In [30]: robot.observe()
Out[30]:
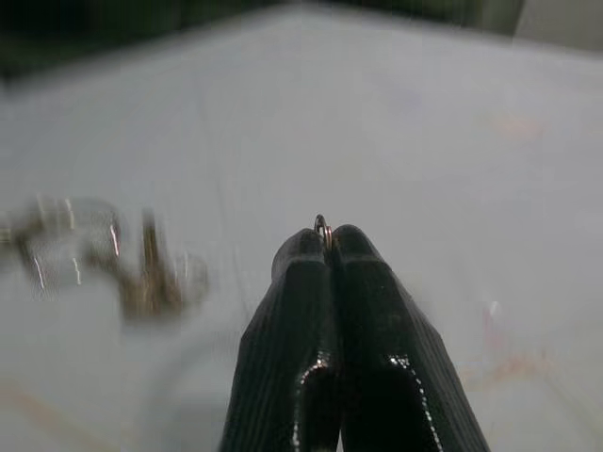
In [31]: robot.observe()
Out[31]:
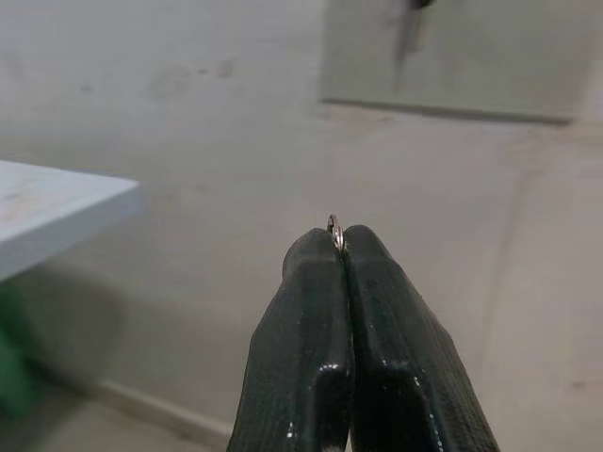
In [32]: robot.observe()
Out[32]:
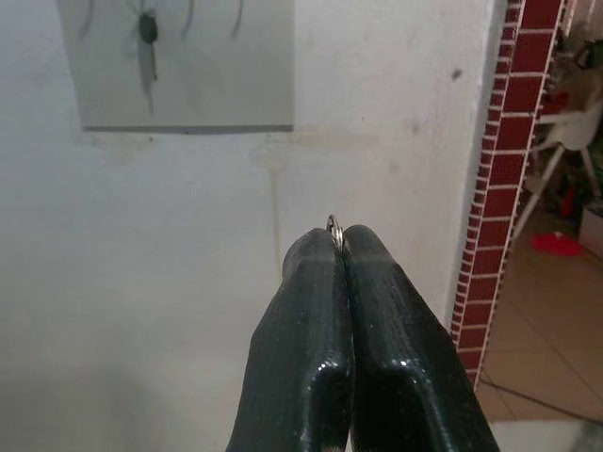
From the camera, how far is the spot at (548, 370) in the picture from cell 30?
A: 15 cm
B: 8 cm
A
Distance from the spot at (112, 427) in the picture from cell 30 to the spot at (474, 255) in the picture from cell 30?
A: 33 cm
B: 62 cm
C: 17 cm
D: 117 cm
C
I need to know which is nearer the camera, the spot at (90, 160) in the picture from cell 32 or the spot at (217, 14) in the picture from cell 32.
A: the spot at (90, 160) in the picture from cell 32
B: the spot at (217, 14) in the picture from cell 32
B
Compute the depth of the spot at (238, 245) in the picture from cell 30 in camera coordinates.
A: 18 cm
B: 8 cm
A
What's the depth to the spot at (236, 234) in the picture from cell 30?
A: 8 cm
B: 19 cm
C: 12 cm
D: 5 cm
B
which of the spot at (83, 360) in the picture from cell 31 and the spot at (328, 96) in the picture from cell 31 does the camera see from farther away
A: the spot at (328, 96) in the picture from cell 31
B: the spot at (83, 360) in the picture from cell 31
B
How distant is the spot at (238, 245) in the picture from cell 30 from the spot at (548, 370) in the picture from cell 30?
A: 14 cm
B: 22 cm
A
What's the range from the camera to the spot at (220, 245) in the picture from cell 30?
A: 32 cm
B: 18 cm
B
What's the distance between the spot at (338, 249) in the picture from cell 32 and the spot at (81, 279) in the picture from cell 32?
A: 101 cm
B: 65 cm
B
